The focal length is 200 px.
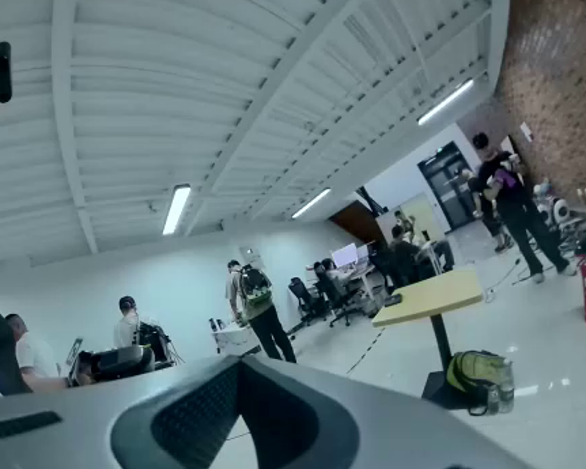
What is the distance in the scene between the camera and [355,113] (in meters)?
2.92

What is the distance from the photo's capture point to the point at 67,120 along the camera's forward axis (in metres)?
0.89

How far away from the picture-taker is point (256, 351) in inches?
121.23

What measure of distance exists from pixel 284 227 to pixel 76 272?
4.99 metres

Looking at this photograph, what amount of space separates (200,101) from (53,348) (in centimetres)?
399.3

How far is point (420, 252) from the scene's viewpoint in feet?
10.00

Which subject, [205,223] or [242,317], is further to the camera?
[205,223]

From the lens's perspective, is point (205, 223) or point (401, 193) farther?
point (401, 193)

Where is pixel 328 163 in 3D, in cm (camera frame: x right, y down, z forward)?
(77.2, -148.6, 440.5)

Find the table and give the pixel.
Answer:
(434, 298)

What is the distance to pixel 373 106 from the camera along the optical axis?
2.78m

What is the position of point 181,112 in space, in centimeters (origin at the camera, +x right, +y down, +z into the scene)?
(-100.9, -124.7, 168.6)

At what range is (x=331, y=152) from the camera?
13.103 feet

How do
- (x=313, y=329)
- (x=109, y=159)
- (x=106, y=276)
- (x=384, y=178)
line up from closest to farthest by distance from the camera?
(x=109, y=159) < (x=106, y=276) < (x=313, y=329) < (x=384, y=178)

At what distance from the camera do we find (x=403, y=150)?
449.2 centimetres

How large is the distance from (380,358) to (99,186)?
12.388 ft

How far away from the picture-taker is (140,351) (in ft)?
0.60

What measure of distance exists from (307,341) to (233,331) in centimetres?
142.8
